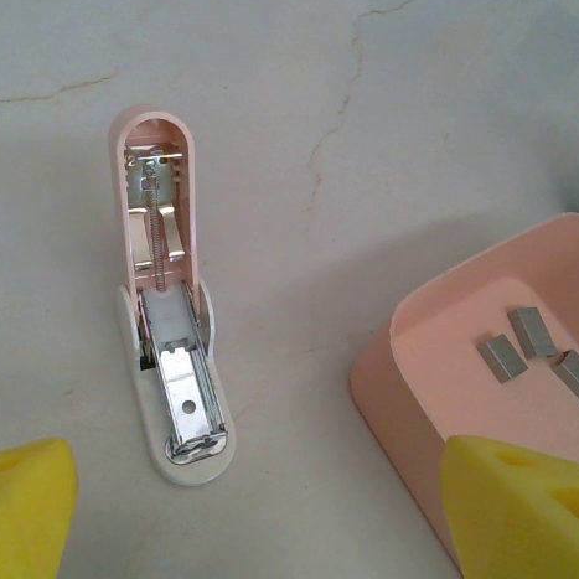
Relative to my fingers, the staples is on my right.
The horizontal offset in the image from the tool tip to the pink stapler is 2.7 centimeters left.
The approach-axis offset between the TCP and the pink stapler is 6.0 centimeters.
